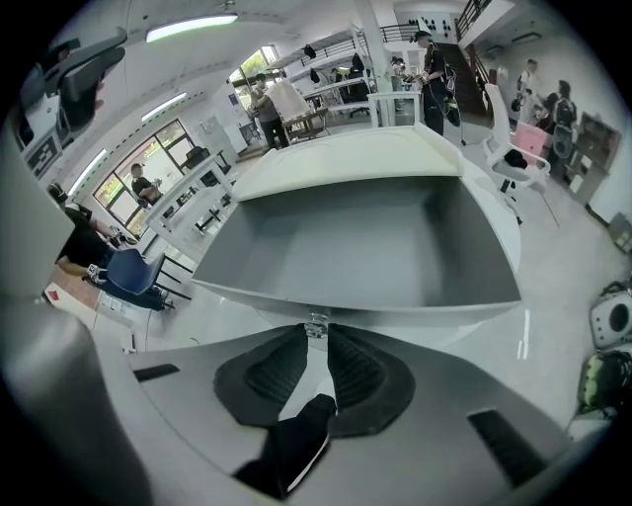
Give the depth of the spot at x=236, y=170 relative to the camera.
Roughly 3.7 m.

Any idea how far the spot at x=192, y=177 is from the spot at x=207, y=182?
Roughly 2.0 m.

Depth to the spot at x=193, y=164, please.
Roughly 2.1 m.

Need depth of the spot at x=243, y=171 from the camera.
Roughly 3.3 m.

Depth to the spot at x=352, y=121, please.
Roughly 2.5 m.

Order the spot at x=192, y=177 and the spot at x=207, y=182 by distance to the camera: which is closest?
The spot at x=192, y=177.

